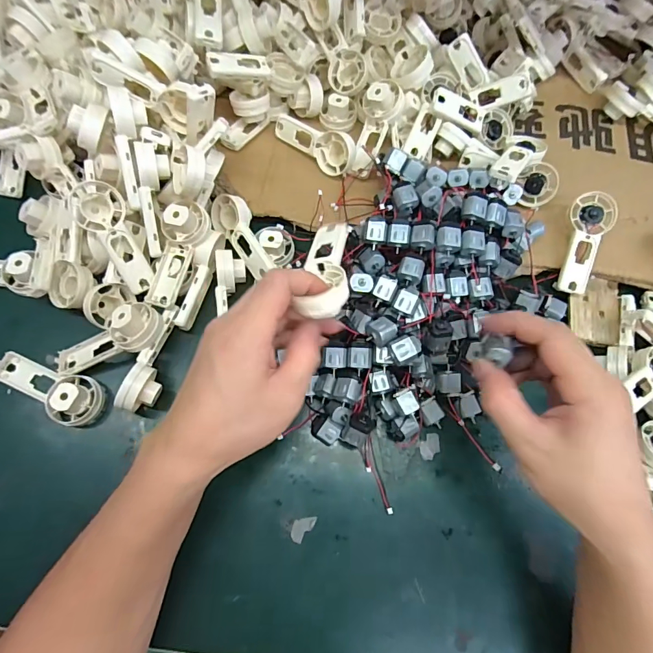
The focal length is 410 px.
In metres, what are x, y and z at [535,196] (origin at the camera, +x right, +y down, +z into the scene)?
(0.203, -0.126, 0.400)

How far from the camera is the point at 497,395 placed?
0.252m

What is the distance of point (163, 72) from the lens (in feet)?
1.139

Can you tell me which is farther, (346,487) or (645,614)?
(346,487)

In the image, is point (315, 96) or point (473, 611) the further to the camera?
point (315, 96)

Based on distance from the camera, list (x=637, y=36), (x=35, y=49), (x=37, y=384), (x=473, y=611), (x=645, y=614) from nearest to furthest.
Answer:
(x=645, y=614)
(x=473, y=611)
(x=37, y=384)
(x=35, y=49)
(x=637, y=36)

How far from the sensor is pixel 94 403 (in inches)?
13.03

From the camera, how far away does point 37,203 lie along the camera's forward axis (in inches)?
14.29

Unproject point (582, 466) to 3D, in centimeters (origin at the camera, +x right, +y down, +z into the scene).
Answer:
(13.9, 7.6, 22.4)

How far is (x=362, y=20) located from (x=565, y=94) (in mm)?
245

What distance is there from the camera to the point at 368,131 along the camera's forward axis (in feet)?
1.365

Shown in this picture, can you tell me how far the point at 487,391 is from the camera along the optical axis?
0.845 ft

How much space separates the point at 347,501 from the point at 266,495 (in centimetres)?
6.5

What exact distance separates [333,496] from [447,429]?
0.368 ft

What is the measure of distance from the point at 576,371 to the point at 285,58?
386mm

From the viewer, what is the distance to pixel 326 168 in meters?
0.414

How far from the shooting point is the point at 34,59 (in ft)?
1.228

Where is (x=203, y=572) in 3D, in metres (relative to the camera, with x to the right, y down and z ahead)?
(-0.092, 0.183, 0.305)

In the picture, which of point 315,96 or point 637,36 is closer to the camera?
point 315,96

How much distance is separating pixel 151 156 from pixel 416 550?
1.241ft

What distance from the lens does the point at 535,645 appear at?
12.17 inches

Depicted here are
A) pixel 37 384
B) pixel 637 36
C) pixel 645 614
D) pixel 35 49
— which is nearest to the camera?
pixel 645 614

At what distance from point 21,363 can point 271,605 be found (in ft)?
0.939
